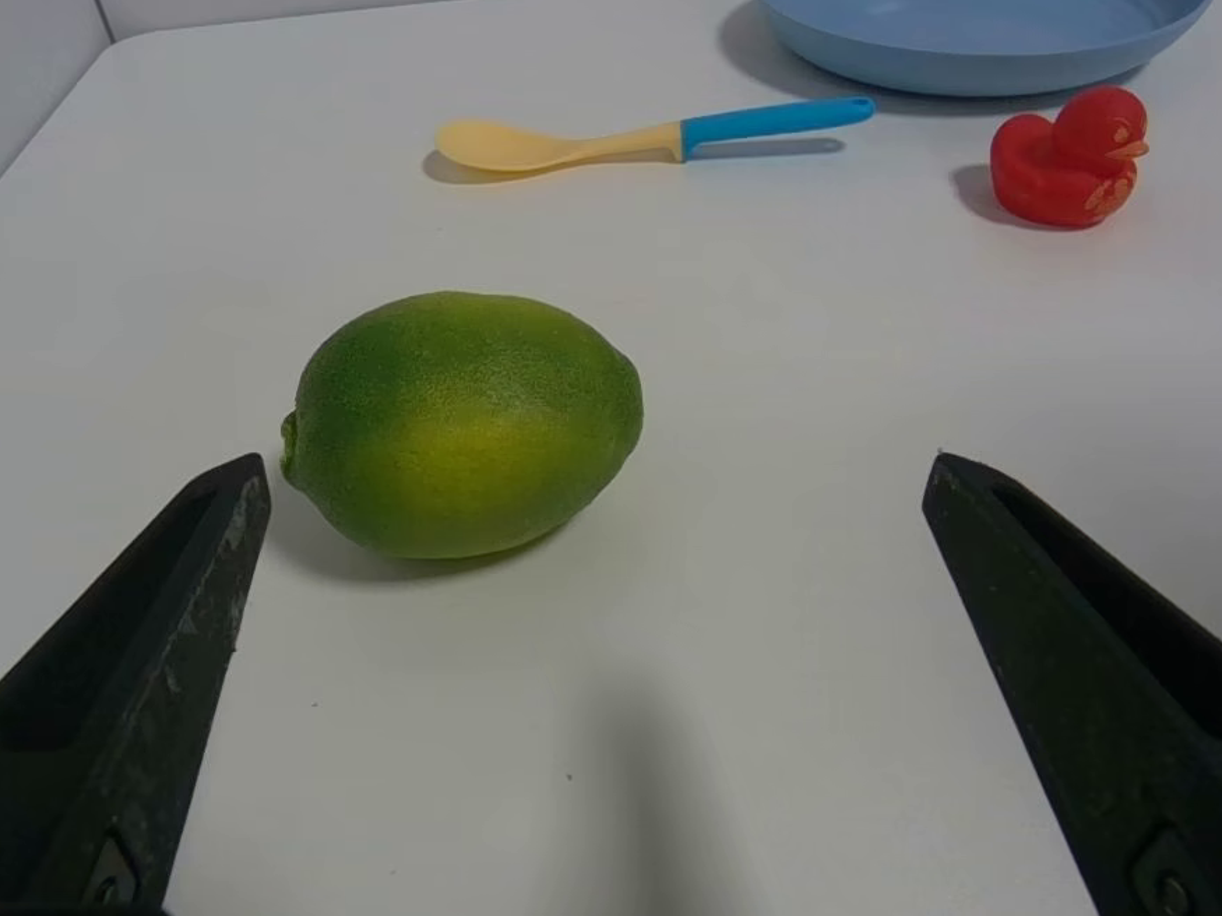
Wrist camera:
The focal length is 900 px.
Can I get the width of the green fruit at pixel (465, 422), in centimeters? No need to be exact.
8 centimeters, roughly.
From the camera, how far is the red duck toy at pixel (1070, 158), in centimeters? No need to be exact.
Depth: 30 centimeters.
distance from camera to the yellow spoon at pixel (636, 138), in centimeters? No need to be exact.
Its depth is about 37 centimeters.
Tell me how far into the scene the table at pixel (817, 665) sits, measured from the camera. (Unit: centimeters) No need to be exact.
About 20 centimeters.
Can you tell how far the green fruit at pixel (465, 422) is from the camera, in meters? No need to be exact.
0.19 meters from the camera.
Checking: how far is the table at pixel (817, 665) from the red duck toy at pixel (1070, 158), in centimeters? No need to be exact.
It comes to 22 centimeters.
